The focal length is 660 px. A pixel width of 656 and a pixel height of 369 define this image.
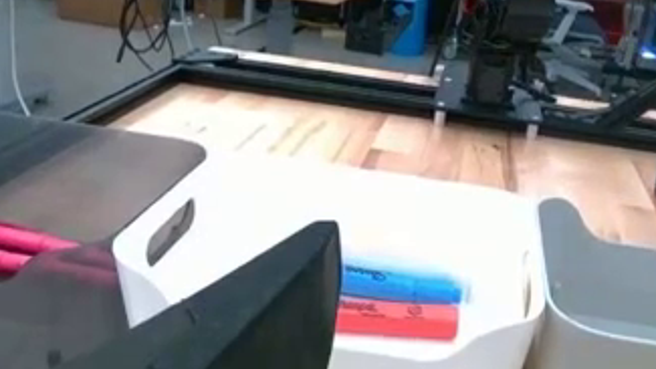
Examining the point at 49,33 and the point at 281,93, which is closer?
the point at 281,93

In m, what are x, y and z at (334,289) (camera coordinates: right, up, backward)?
(0.001, -0.016, -0.102)

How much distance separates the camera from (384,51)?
316.9 cm

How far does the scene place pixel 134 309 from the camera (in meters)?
0.31

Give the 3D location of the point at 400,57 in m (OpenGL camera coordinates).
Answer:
(0.366, 0.634, -3.226)

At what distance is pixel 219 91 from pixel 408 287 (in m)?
0.49

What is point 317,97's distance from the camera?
82.4 centimetres

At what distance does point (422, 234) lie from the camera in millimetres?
391

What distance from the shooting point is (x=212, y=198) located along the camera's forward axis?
38.8 cm

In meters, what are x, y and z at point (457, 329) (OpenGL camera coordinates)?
(0.076, -0.085, -0.383)

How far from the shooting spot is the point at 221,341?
0.228 ft

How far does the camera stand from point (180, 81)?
839 millimetres

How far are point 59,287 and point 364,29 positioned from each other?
275.8 cm

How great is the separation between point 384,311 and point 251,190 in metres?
0.10

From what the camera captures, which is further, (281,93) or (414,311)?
(281,93)

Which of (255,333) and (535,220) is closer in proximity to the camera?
(255,333)

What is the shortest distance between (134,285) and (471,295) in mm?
194

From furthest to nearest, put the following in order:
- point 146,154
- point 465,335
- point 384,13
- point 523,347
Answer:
point 384,13, point 146,154, point 465,335, point 523,347

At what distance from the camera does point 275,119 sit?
2.454 feet

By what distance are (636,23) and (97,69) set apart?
2.86m

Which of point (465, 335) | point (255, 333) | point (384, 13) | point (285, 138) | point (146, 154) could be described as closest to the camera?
point (255, 333)

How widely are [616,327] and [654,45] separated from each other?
3756mm

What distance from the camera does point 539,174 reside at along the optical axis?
25.32 inches
